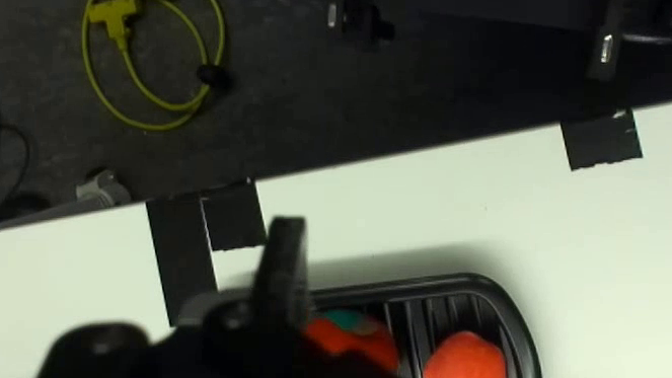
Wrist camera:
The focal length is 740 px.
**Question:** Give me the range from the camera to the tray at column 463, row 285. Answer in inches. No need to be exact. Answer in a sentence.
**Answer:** The distance between the lens and the tray at column 463, row 285 is 21 inches.

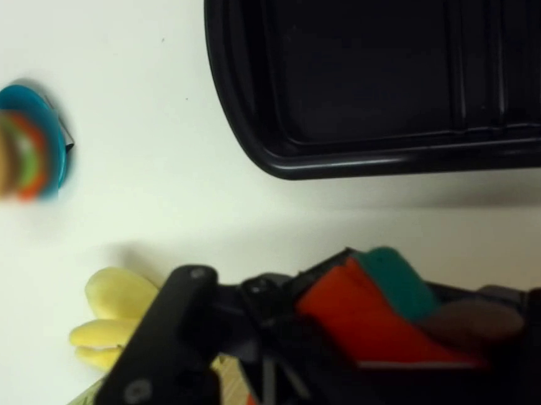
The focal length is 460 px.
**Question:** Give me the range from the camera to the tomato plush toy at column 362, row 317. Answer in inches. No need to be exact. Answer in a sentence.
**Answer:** The distance between the lens and the tomato plush toy at column 362, row 317 is 4 inches.

